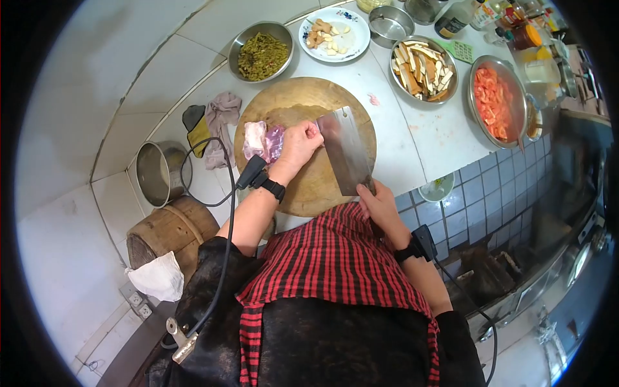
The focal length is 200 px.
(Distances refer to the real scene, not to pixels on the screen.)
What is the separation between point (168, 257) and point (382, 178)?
64.7 centimetres

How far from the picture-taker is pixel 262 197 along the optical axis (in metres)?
0.355

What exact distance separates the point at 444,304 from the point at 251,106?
65.4cm

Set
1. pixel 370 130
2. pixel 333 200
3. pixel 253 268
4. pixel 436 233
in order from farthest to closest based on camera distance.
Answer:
pixel 436 233 → pixel 333 200 → pixel 370 130 → pixel 253 268

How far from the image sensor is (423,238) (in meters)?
0.333

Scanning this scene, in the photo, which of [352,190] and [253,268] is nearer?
[253,268]

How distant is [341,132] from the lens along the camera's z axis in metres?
0.403

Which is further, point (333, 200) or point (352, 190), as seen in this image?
point (333, 200)

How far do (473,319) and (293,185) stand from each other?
1520 mm

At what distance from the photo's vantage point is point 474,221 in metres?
1.291

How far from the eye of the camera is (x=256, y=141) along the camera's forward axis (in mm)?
457

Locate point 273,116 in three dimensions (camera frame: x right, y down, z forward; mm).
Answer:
(-112, -197, 472)

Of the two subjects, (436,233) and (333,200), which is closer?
(333,200)

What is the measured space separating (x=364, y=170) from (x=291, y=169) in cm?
15.0

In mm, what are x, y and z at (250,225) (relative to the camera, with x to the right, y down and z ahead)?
(-119, 57, 335)

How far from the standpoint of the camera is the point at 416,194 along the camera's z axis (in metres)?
1.280

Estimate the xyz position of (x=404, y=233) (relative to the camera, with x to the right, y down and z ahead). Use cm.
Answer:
(17.6, 8.0, 36.5)

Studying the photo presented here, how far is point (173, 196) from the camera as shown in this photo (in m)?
0.532

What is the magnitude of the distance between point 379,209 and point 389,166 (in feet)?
0.638

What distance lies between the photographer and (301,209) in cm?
53.0

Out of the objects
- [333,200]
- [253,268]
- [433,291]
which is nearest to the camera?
[253,268]

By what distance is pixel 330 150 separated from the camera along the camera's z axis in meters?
0.455

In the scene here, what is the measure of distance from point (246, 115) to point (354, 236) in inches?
15.99
